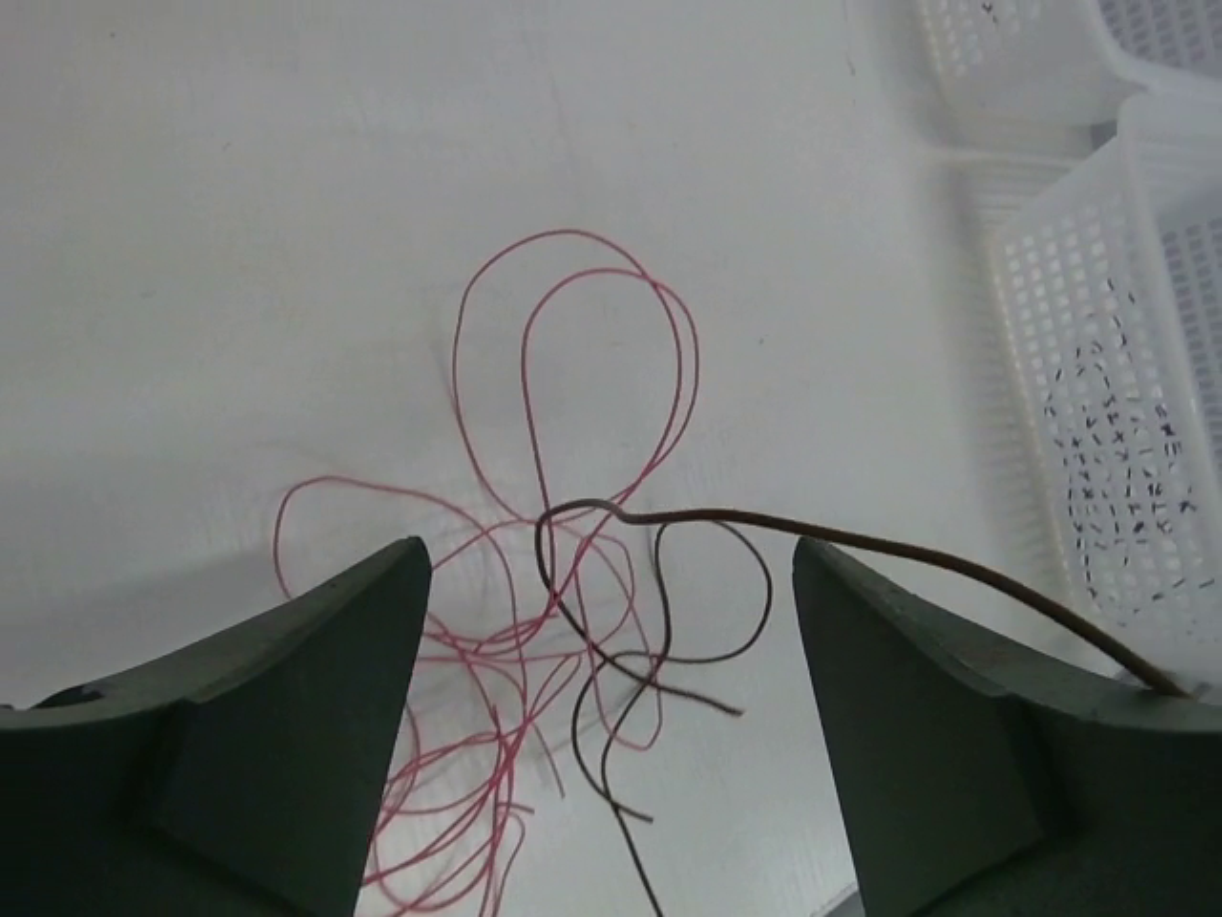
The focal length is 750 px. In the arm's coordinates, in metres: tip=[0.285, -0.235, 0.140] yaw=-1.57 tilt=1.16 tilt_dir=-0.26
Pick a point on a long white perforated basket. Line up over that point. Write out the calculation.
Long white perforated basket: pixel (1110, 262)
Spot straight below the gripper: (391, 588)
Gap right in the picture ≈ 0.359 m
Gap up in the picture ≈ 0.181 m
Picture right, in the arm's axes = (cos(yaw), sin(yaw)) = (cos(-1.57), sin(-1.57)) = (0.001, -1.000)
Picture up, in the arm's axes = (-sin(yaw), cos(yaw)) = (1.000, 0.001)
Move = gap right × picture right + gap up × picture up = 0.359 × (0.001, -1.000) + 0.181 × (1.000, 0.001) = (0.181, -0.359) m
Target = tip + move = (0.285, -0.235) + (0.181, -0.359) = (0.466, -0.594) m
Distance to move = √(0.181² + (-0.359)²) = 0.402 m
Already lined up (within 0.02 m)? 0.402 ≥ 0.02, so no
